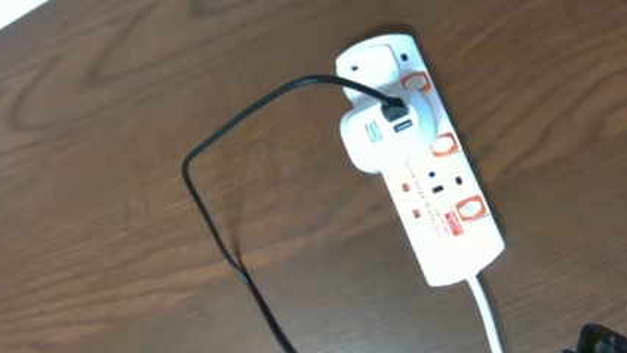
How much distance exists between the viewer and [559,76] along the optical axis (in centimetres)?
38.7

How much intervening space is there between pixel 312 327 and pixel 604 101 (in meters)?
0.299

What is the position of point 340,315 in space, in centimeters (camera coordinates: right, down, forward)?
(2.3, 12.0, 41.1)

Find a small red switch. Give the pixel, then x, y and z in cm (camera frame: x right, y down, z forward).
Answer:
(466, 211), at (11.7, 2.7, 36.9)

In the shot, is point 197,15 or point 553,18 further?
point 197,15

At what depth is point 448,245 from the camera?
370 mm

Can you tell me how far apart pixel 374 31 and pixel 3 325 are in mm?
485

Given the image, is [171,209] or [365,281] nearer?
[365,281]

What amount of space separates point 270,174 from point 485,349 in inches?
9.25

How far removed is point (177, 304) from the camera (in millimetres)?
452

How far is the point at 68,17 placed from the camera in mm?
517

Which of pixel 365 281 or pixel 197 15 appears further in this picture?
pixel 197 15

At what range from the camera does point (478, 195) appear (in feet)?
1.225

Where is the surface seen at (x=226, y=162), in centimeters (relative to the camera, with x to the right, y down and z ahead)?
(-8.2, -1.3, 45.4)

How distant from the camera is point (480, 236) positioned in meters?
0.364

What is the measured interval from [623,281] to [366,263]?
19.6 cm

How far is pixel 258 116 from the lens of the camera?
45.0cm

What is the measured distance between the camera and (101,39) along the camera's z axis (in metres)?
0.503
